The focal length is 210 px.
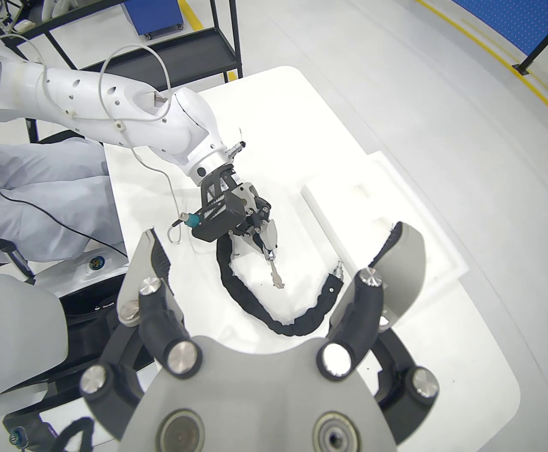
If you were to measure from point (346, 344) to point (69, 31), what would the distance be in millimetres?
3138

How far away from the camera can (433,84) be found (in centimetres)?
146.6

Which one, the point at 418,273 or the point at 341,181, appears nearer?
the point at 418,273

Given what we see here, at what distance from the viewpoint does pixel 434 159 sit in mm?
1208

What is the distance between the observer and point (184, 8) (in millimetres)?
1805

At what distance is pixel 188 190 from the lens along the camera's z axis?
0.473m

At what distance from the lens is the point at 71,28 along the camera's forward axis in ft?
5.771

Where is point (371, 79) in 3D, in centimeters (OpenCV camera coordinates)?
(79.2, -101.5, 147.3)

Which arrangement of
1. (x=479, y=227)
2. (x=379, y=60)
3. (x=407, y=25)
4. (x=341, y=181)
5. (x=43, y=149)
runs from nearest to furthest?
(x=341, y=181)
(x=43, y=149)
(x=479, y=227)
(x=379, y=60)
(x=407, y=25)

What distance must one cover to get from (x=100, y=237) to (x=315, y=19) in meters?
2.397

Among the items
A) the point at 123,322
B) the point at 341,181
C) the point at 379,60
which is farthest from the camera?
the point at 379,60

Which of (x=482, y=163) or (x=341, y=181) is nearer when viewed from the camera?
(x=341, y=181)

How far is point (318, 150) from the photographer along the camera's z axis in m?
0.509

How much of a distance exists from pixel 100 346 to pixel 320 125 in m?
0.977

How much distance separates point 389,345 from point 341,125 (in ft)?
1.846

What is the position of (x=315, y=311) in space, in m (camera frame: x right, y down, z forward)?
(0.089, 0.180, 0.372)

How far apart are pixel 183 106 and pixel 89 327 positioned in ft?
2.677

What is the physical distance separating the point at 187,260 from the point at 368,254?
36.2 cm

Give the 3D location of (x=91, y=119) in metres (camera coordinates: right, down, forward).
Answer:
(-0.233, -0.127, 0.260)

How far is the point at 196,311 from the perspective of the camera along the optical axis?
385 millimetres

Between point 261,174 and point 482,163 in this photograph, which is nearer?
point 261,174

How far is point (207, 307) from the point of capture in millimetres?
388

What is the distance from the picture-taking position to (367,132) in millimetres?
1287
